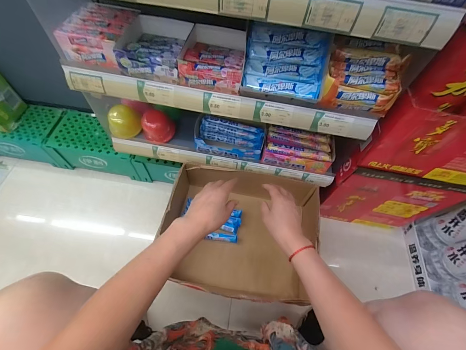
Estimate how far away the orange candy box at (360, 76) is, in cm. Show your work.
Edges: (328, 70), (401, 84)
Actual size ≈ 12.9 cm
Size in pixels = sqrt((401 - 328)^2 + (84 - 70)^2) = 74 px
Focal length ≈ 240 px
Distance = focal length * actual size / size in pixels = 240 * 12.9 / 74 = 41.8 cm
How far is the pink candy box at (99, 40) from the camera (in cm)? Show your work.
Edges: (53, 34), (138, 13)
Actual size ≈ 16.7 cm
Size in pixels = sqrt((138 - 53)^2 + (34 - 13)^2) = 88 px
Distance = focal length * actual size / size in pixels = 240 * 16.7 / 88 = 45.5 cm
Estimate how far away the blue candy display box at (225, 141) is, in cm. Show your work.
Edges: (194, 130), (263, 144)
Actual size ≈ 18.3 cm
Size in pixels = sqrt((263 - 194)^2 + (144 - 130)^2) = 70 px
Distance = focal length * actual size / size in pixels = 240 * 18.3 / 70 = 62.7 cm
